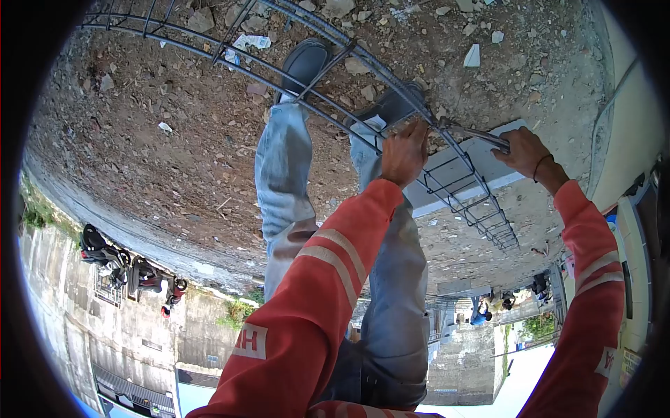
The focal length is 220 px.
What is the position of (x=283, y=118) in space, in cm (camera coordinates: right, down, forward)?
(-15.7, -22.9, 47.7)

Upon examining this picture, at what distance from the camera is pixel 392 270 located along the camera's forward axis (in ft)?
1.246

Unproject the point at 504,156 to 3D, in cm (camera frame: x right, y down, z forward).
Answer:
(30.8, -10.8, 32.8)

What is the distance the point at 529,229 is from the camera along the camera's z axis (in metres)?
1.452

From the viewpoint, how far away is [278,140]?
1.567 ft

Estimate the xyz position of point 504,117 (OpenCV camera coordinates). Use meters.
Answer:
(0.594, -0.356, 0.587)

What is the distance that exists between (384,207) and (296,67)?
407mm

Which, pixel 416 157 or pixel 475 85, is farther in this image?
pixel 475 85

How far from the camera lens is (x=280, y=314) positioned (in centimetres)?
18.9

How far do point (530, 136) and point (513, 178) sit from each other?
1.385 ft

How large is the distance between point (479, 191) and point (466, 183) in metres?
0.088

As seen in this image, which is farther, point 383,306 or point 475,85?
point 475,85

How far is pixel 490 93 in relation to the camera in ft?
1.695

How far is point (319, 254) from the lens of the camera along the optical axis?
0.249m

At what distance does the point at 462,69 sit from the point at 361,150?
41.2cm

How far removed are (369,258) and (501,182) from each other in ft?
2.065

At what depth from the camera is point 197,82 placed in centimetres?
47.1

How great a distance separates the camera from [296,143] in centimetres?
49.6

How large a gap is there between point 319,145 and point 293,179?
375mm

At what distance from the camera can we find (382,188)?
362 millimetres
